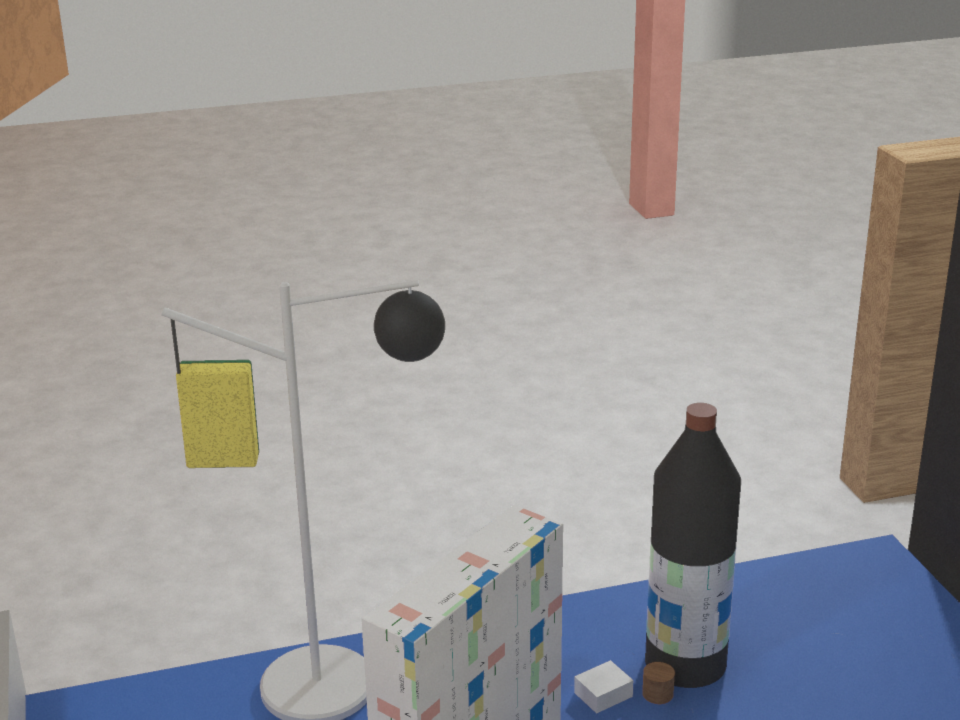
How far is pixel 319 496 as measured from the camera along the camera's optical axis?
9.860 ft

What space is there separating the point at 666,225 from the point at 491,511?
1.675 meters

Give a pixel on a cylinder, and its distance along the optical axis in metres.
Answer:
[658,683], 1.475 metres

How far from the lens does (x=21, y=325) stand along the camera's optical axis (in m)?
3.781

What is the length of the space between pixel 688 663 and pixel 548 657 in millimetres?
227

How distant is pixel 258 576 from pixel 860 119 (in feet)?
11.078

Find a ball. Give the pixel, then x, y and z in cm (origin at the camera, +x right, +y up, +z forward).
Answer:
[409, 326], at (-6.4, 3.0, 129.2)

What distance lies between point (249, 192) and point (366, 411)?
5.149 feet

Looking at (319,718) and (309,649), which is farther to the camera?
(309,649)

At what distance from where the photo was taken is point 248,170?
486.1 centimetres

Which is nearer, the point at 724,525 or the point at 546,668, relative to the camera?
the point at 546,668

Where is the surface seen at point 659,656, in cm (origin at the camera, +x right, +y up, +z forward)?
(18.9, -31.3, 150.9)

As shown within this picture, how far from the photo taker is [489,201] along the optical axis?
4561 mm

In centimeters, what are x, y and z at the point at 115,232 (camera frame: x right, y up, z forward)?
(-111.3, 38.9, 436.7)

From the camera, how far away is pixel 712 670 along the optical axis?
1507 mm

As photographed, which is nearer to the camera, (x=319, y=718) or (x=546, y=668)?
(x=546, y=668)

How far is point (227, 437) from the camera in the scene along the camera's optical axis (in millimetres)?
1375

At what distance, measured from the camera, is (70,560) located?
9.214ft

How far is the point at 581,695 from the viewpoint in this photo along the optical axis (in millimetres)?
1494
